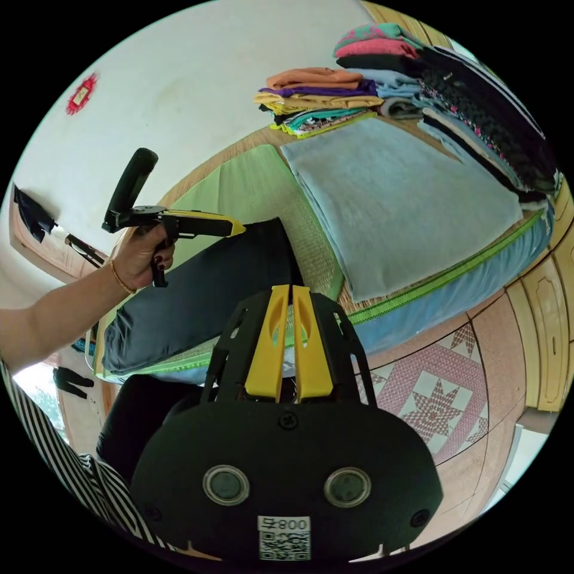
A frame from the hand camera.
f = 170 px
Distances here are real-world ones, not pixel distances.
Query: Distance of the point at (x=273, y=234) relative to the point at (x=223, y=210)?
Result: roughly 0.31 metres
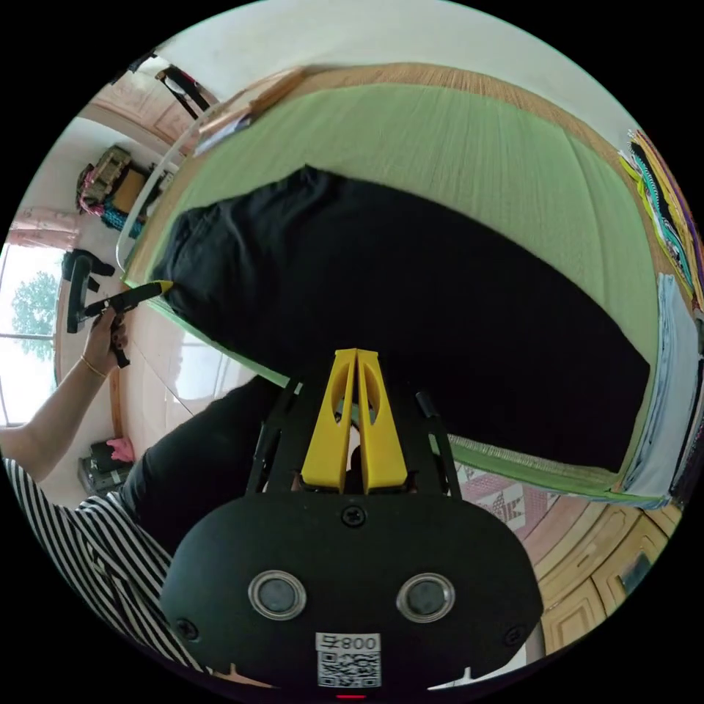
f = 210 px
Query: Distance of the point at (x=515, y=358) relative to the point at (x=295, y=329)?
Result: roughly 0.33 metres
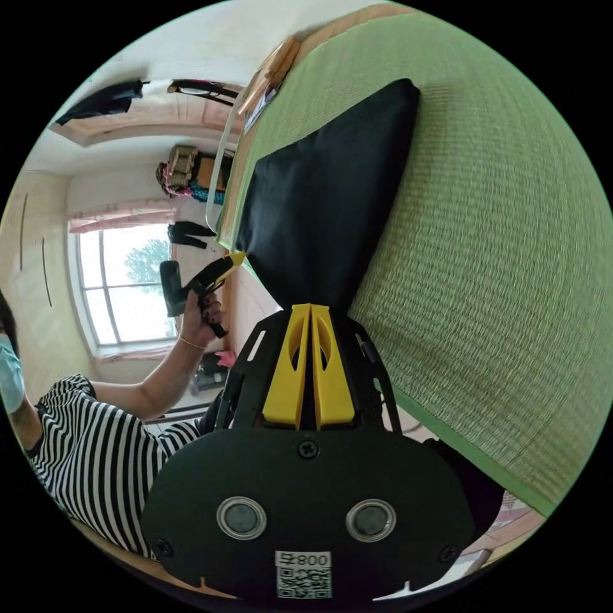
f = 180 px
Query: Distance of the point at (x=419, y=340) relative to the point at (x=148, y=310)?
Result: roughly 5.28 metres
